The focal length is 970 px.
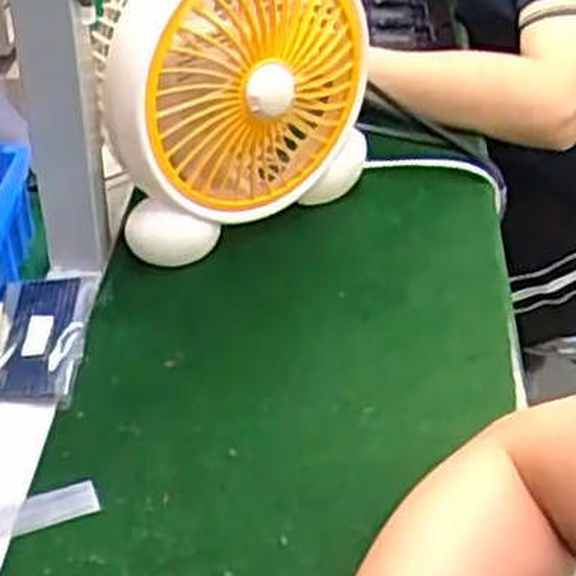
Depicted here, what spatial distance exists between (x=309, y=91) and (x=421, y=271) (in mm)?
159

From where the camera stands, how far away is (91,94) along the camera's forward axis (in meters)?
0.664

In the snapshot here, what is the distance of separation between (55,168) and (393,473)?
407 millimetres

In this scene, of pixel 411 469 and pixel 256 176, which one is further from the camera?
pixel 256 176

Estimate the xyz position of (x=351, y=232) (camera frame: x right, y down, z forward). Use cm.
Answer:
(5.0, -4.4, 77.0)

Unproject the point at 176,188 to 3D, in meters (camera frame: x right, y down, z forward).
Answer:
(-0.080, -0.072, 0.692)

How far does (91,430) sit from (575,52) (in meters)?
0.575

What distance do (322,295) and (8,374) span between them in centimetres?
23.1

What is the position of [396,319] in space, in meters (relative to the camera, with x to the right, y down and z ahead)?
(0.077, 0.022, 0.699)

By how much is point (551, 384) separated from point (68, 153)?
70.8cm

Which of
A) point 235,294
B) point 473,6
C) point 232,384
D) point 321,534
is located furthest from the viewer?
point 473,6

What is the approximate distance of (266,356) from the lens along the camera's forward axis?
66.0 cm

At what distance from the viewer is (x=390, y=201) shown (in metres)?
0.799

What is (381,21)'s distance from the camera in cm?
104.4

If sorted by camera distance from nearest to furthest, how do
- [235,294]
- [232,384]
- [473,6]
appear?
[232,384], [235,294], [473,6]

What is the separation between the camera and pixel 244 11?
25.85 inches

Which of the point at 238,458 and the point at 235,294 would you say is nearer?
the point at 238,458

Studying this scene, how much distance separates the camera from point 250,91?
0.662 m

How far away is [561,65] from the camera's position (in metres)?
0.896

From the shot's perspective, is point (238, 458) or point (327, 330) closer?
point (238, 458)

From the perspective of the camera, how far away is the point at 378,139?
81.7cm

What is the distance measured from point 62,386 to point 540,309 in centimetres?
65.7

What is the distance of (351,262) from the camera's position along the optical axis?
0.745 meters
